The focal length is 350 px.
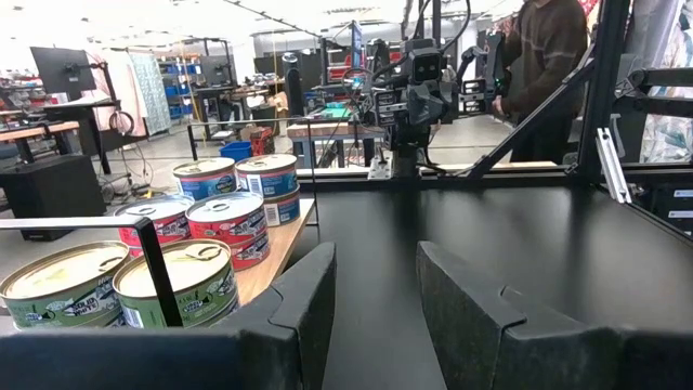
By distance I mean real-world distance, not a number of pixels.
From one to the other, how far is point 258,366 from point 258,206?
1.248ft

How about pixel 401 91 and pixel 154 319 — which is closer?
pixel 154 319

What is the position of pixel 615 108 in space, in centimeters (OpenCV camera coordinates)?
(53.4, -17.8, 69.4)

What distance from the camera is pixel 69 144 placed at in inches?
142.79

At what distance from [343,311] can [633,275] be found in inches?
13.12

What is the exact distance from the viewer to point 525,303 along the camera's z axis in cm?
6.7

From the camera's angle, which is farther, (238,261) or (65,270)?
(238,261)

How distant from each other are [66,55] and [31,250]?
2536 mm

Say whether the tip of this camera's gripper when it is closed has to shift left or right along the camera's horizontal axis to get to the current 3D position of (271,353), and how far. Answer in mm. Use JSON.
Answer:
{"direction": "left", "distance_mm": 20}

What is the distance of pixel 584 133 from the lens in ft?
2.35

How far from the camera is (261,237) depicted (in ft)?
1.35

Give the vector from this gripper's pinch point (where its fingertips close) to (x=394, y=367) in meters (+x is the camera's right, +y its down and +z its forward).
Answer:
(0.030, 0.129, 0.194)

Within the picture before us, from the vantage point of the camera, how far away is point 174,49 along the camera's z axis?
13.666 ft

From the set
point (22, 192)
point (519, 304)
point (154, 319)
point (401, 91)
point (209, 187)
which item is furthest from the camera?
point (22, 192)

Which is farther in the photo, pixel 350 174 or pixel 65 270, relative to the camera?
pixel 350 174

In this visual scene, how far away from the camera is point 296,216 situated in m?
0.53

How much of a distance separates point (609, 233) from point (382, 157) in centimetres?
49.9

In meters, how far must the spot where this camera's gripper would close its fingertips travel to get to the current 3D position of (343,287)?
0.33

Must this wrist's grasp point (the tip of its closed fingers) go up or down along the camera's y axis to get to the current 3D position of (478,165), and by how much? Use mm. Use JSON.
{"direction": "up", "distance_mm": 88}

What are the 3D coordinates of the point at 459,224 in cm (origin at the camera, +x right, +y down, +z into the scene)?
(17.6, 4.3, 55.8)

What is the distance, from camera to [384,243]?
1.715 ft

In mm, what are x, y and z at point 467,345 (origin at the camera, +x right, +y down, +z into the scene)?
(24, 30, 72)

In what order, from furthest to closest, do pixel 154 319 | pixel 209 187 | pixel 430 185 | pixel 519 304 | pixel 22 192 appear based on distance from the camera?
1. pixel 22 192
2. pixel 430 185
3. pixel 209 187
4. pixel 154 319
5. pixel 519 304

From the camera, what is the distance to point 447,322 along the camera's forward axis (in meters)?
0.08

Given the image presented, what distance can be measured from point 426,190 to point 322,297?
674mm

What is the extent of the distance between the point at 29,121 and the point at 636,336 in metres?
4.86

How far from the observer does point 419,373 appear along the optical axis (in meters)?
0.29
